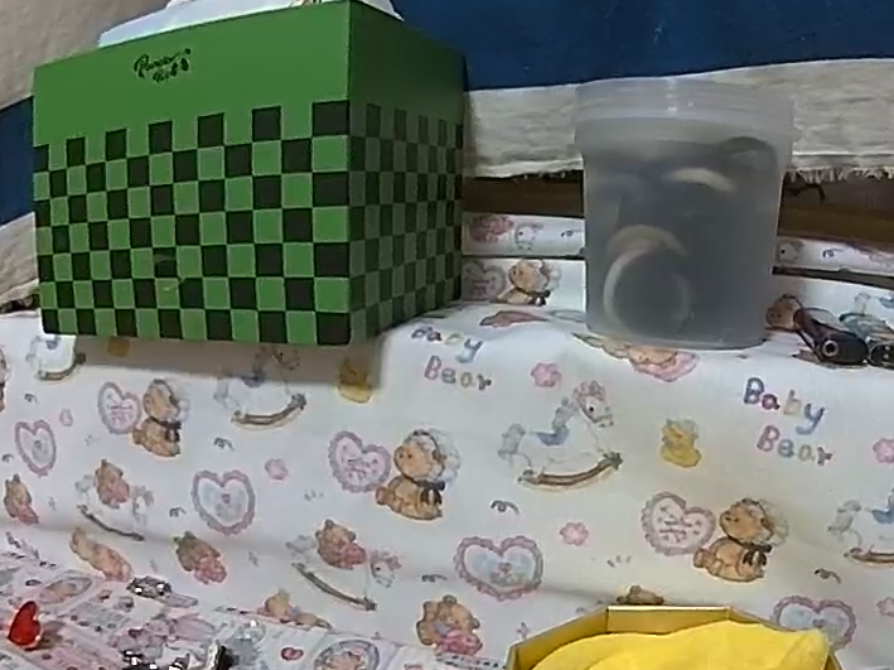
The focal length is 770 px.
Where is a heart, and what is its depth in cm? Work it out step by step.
Position in the image: (503, 569)
Endpoints: (455, 568), (542, 568)
Size in the image = 542 − 455 = 87 px
Physical size ≈ 3.6 cm
Distance = focal length × physical size ÷ size in the image = 770 × 3.6 ÷ 87 = 31.9 cm
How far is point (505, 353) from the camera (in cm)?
29.3
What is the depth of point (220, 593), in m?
0.366
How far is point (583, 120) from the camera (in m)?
0.283
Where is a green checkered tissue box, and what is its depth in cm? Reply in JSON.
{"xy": [259, 177], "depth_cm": 26.8}
